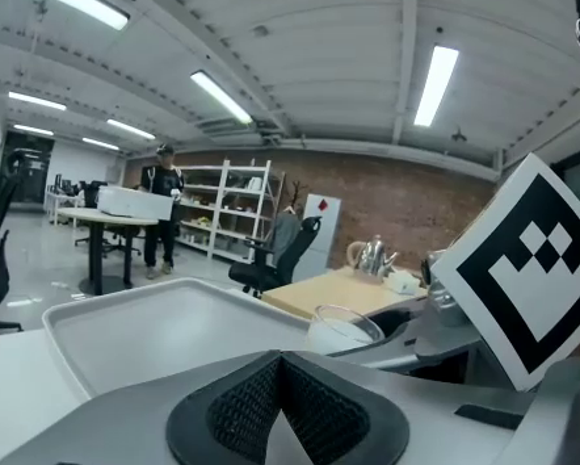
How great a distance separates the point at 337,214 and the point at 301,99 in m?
1.853

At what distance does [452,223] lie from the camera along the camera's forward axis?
9.320 feet

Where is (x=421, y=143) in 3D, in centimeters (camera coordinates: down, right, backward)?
(-157.3, 228.1, -302.9)

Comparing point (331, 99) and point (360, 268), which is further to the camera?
point (331, 99)

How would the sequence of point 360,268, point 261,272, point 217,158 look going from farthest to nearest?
point 217,158 > point 261,272 > point 360,268

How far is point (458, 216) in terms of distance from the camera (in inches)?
110.37

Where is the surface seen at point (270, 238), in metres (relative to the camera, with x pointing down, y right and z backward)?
(0.106, -0.349, -3.647)

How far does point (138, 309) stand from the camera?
0.221m

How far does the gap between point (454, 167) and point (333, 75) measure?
2334 millimetres

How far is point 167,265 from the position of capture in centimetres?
242.9

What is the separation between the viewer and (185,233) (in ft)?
13.997

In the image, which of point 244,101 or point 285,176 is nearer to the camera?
point 244,101

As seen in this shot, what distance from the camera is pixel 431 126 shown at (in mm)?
2501

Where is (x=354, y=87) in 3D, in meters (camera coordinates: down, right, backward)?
(-1.881, 0.846, -2.257)

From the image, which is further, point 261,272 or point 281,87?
point 281,87

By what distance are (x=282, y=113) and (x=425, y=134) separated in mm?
2377

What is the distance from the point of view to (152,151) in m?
4.992

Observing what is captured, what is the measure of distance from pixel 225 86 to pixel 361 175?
267.1 cm

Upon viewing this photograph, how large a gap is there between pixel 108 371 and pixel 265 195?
3688 millimetres

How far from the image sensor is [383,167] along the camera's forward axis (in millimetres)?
3293

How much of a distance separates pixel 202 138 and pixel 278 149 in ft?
7.475

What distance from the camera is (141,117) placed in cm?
367.7

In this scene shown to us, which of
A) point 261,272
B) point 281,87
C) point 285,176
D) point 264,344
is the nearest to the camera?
point 264,344
